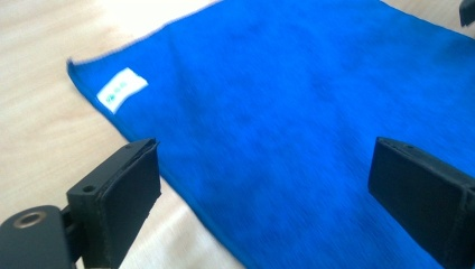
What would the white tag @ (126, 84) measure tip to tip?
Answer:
1.3 in
